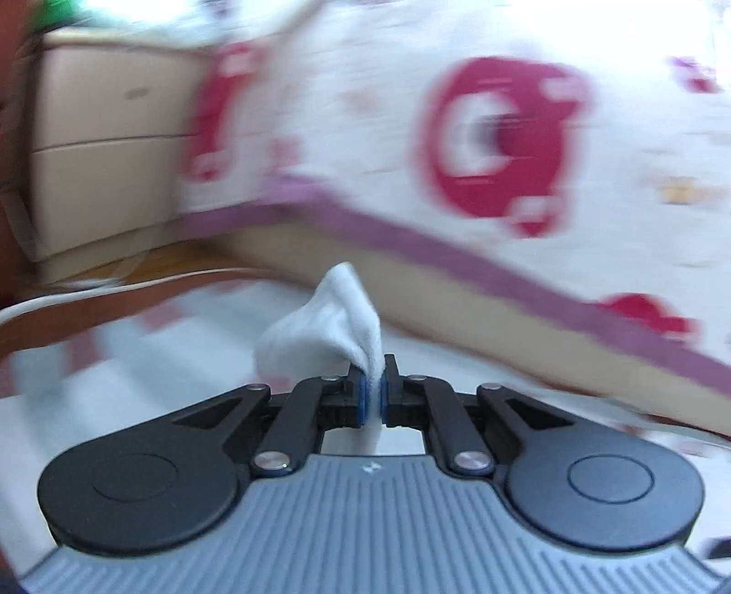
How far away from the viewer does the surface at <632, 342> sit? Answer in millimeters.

405 millimeters

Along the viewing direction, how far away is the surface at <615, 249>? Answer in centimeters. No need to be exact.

38 centimeters

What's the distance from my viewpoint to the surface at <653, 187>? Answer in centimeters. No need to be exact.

34 centimeters

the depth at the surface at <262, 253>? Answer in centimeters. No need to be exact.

55 centimeters

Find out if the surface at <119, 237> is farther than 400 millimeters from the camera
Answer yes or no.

yes

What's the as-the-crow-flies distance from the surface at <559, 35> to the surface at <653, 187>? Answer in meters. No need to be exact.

0.25 meters

